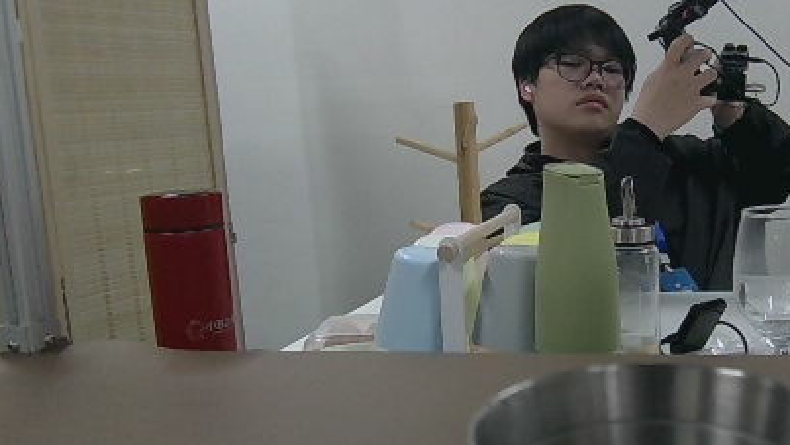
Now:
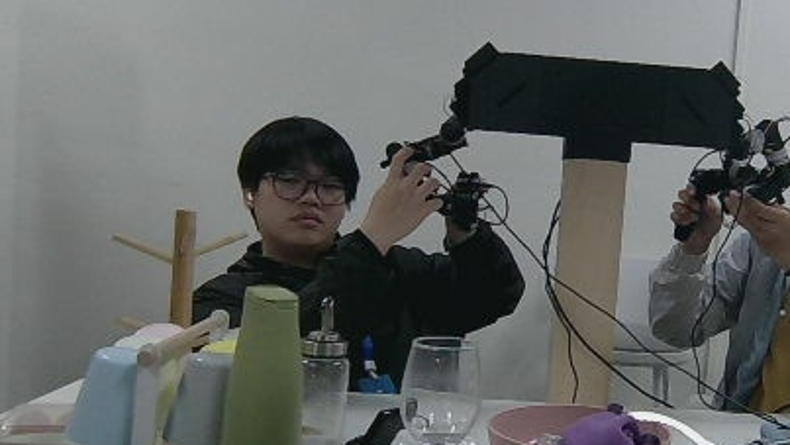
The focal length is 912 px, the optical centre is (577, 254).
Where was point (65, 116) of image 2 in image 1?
[336, 51]
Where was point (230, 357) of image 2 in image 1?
[533, 248]
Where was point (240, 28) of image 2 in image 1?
out of view
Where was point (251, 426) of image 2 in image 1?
[567, 322]
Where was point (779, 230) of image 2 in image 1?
out of view
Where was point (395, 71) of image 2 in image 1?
out of view
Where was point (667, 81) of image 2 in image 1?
out of view
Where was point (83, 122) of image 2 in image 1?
[352, 55]
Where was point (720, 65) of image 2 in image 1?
out of view
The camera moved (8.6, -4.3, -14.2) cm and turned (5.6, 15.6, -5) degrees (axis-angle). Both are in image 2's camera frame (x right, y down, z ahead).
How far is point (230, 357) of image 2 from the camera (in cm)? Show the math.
Same point in image 1: (533, 248)
Lens distortion: small
With the camera's turn undone = (533, 248) rotated by (-5.6, -15.6, 5) degrees = (270, 324)
Shift in x = 270 - 230 = 40 px
Pixels from centre = 270 - 577 = -307 px
Depth = (focal length × move right - pixels from centre × move ahead) / shift = (912 × 8.6 - (-307) × (-14.2)) / 40 = (7843.2 - 4359.4) / 40 = 3483.8 / 40 = 87.1 cm
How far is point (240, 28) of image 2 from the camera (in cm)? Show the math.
Same point in image 1: out of view, so can't triangulate
Depth ≈ 251.9 cm
